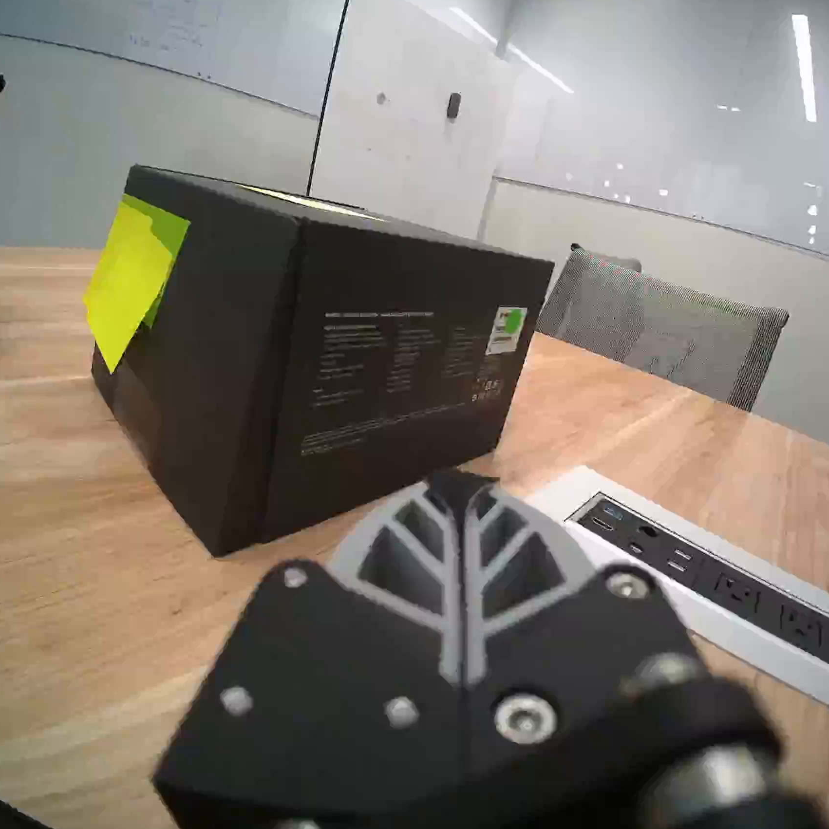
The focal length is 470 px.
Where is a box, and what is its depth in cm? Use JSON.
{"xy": [328, 355], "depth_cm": 20.7}
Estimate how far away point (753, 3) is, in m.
2.02
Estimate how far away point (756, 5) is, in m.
2.01
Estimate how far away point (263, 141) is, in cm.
202.7
